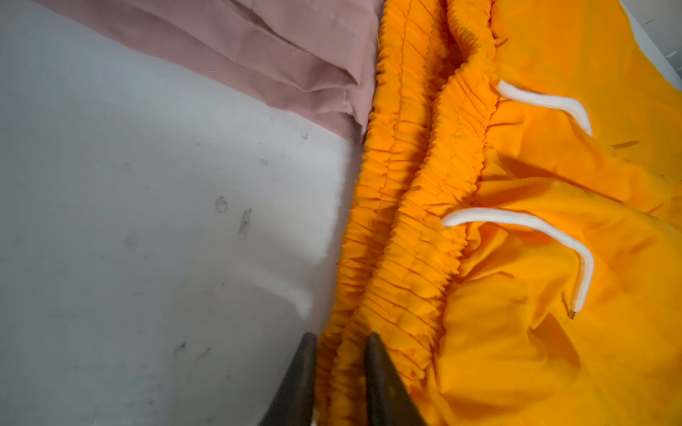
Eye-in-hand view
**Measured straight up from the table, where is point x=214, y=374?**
~0 cm.

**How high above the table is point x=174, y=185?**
~0 cm.

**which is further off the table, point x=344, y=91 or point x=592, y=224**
Point x=592, y=224.

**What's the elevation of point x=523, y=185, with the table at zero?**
~3 cm.

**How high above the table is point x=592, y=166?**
~4 cm.

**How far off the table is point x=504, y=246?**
~3 cm.

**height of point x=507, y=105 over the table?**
~3 cm.

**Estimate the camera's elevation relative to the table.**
~10 cm.

